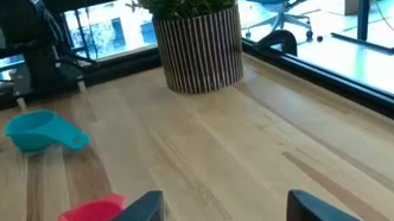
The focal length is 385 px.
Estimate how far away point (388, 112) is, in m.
0.446
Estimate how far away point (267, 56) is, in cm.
68.2
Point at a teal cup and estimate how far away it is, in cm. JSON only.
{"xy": [44, 133], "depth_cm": 48.3}
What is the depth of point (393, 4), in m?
4.035
